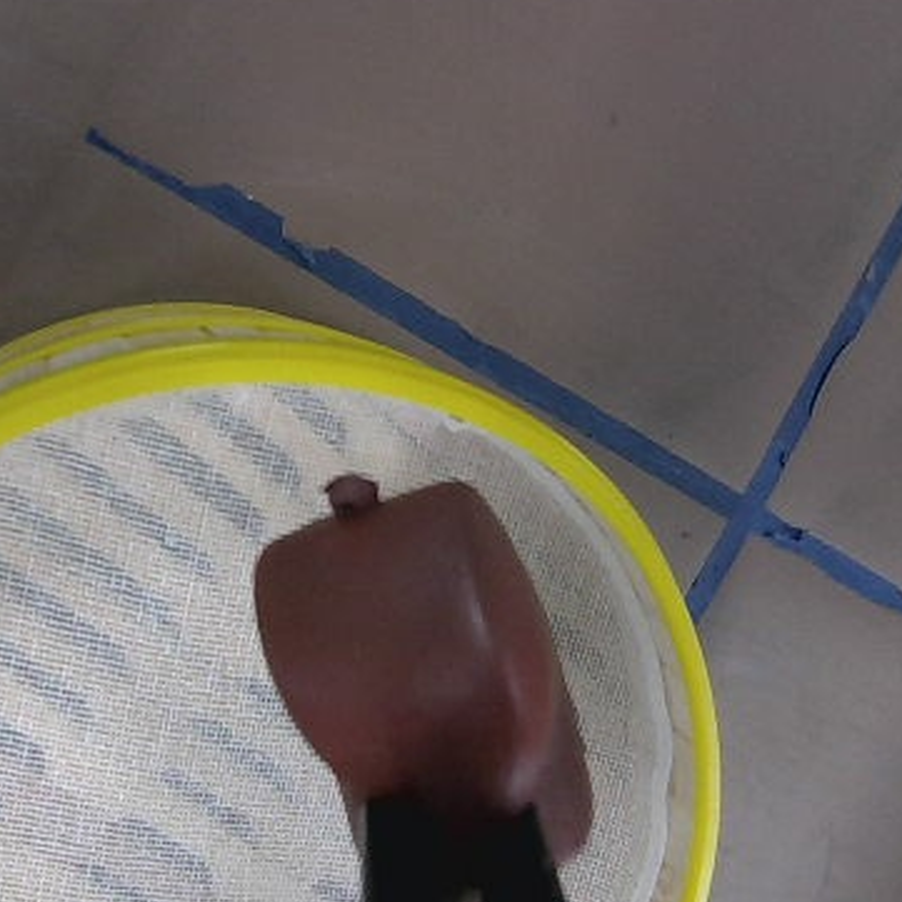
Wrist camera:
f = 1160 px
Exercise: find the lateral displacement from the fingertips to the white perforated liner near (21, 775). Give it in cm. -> left by 8.9
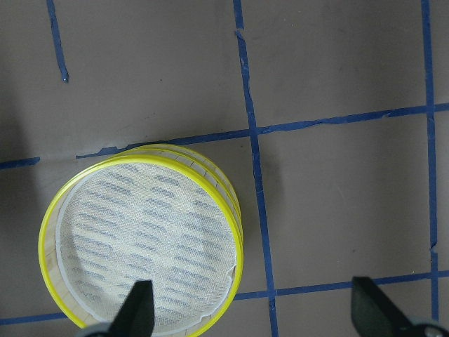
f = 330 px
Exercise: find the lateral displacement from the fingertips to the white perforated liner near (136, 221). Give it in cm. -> left by 11.6
